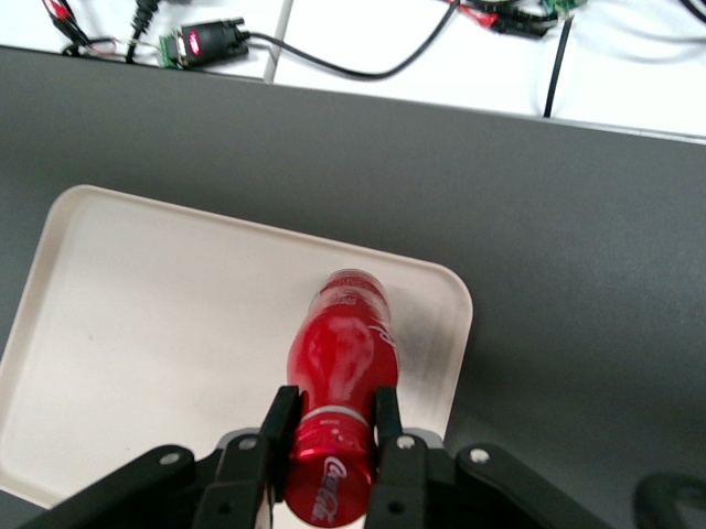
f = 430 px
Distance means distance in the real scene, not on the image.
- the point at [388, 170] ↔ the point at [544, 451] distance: 0.24 m
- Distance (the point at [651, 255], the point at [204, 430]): 0.36 m
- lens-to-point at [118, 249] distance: 0.37 m
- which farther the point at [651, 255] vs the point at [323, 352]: the point at [651, 255]
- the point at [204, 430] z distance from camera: 0.34 m
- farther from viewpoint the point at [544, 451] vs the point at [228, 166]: the point at [228, 166]
